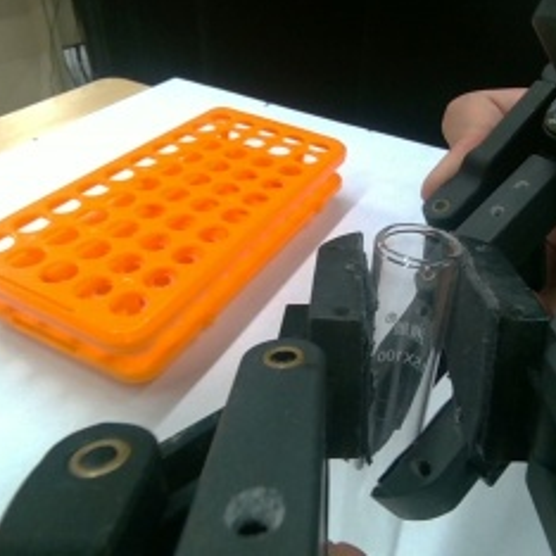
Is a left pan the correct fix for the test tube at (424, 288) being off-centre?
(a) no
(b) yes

(a)

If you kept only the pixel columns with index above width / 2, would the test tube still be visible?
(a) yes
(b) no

(a)

